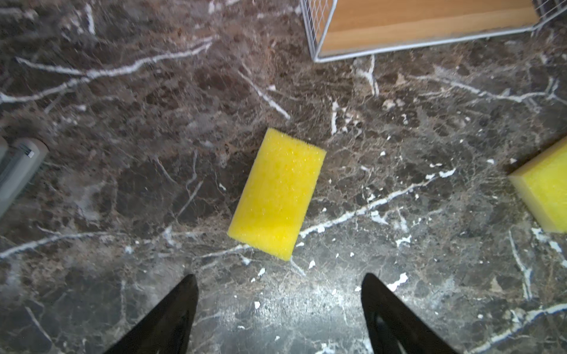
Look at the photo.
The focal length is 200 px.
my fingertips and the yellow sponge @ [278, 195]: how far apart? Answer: Approx. 115 mm.
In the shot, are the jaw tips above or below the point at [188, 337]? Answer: Above.
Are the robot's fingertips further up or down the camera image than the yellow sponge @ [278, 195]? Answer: Down.
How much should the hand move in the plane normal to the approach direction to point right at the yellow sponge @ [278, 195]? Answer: 2 mm right / 26 mm down.
